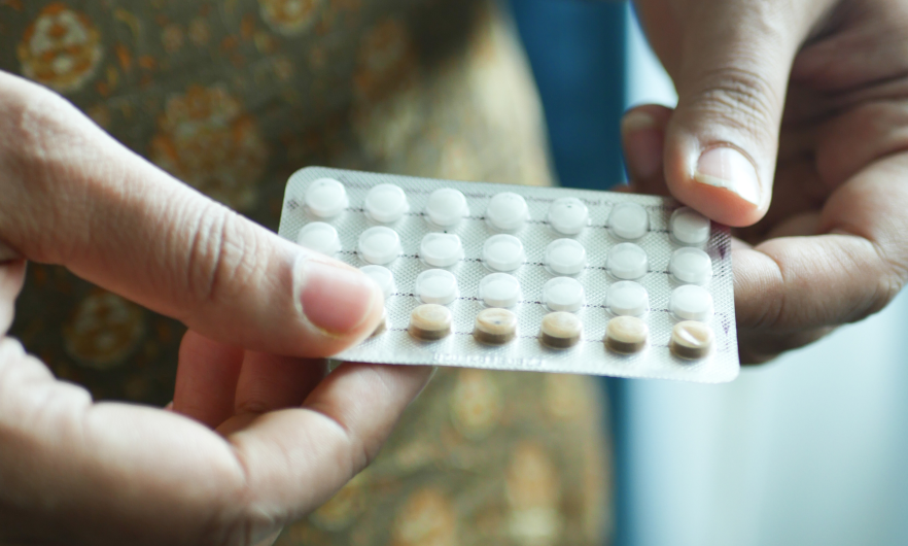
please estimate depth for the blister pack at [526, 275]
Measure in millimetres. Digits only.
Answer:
168
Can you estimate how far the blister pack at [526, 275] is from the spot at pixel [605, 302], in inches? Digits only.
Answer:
0.6
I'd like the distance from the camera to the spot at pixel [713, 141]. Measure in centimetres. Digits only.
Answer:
17.0
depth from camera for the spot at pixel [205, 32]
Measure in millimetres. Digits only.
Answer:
180
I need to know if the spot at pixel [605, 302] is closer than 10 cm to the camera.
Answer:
no
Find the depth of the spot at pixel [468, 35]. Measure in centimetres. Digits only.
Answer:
22.3
